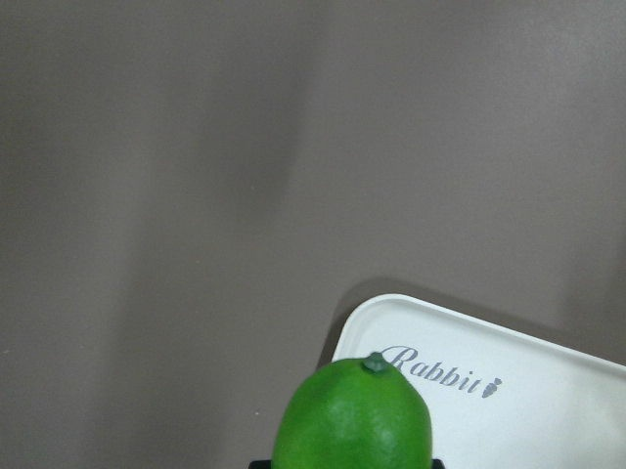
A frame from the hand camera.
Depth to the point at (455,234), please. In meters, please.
0.307 metres
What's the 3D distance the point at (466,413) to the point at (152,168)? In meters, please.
0.273 metres
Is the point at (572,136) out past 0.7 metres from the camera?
No
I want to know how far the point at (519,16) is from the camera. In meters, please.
0.292 metres
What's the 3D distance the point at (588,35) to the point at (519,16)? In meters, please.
0.047 metres
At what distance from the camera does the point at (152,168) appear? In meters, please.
0.304 metres
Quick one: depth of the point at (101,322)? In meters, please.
0.314 metres
